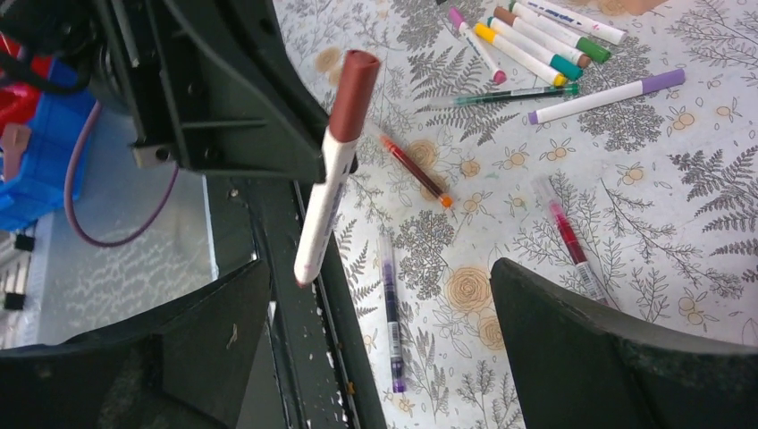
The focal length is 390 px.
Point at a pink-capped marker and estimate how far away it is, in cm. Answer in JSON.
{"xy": [456, 18], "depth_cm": 44.1}
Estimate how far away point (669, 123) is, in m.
0.313
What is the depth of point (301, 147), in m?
0.153
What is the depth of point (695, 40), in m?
0.327
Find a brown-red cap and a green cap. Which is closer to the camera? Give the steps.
Brown-red cap: at (361, 66), depth ≈ 12.3 cm
Green cap: at (588, 46), depth ≈ 35.4 cm
Comparison: 12.3 < 35.4
Answer: brown-red cap
